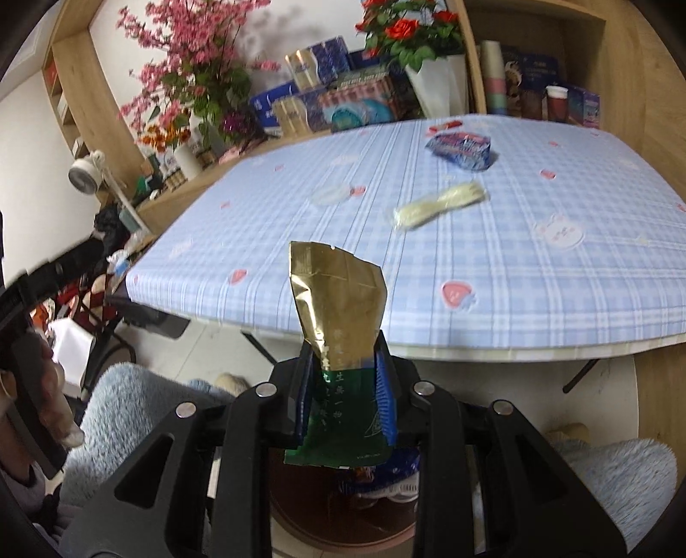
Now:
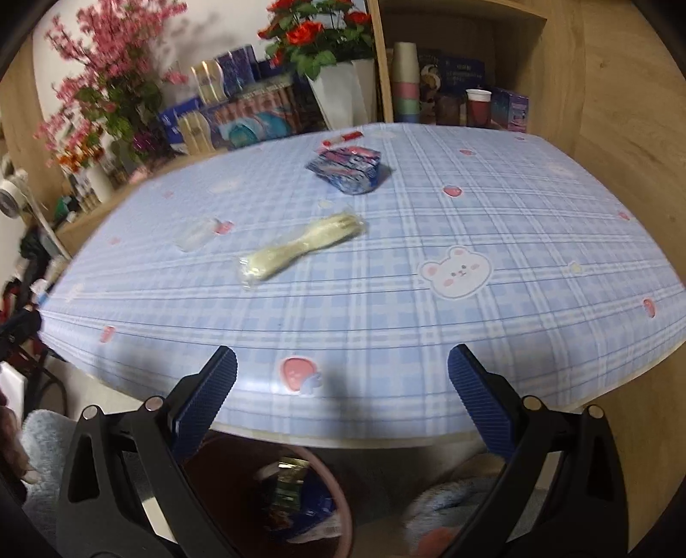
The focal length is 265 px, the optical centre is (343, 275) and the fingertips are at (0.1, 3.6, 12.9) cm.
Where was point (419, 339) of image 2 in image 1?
[542, 273]
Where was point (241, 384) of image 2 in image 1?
[406, 304]
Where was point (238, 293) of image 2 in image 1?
[390, 238]
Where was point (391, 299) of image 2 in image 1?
[517, 246]
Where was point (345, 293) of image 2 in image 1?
[482, 240]
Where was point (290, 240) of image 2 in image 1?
[431, 200]
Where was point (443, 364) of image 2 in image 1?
[559, 292]
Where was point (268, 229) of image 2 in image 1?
[403, 193]
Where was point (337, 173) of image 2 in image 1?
[456, 152]
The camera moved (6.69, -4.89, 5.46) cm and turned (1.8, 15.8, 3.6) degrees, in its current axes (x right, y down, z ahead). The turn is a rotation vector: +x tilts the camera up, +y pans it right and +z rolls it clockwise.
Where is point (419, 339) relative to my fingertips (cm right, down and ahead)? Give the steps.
In image 1: (542, 273)
Lens distortion: too large to triangulate
Depth by eye ~ 17.7 cm
Right of the camera ~ 5.4 cm
Down from the camera ~ 4.5 cm
From the fingertips = (right, down, depth) - fingertips = (5.4, 4.5, 17.7) - (0.1, 3.6, 12.9) = (5.3, 0.9, 4.8) cm
If I closed now, would that point be between the fingertips? no
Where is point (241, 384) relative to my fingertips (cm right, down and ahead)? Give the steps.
In image 1: (406, 304)
Lens distortion: too large to triangulate
Depth by eye ~ 17.1 cm
Right of the camera ~ -7.4 cm
Down from the camera ~ 8.0 cm
From the fingertips = (right, down, depth) - fingertips = (-7.4, 8.0, 17.1) - (0.1, 3.6, 12.9) = (-7.5, 4.4, 4.2) cm
If I closed now, would that point be between the fingertips? no
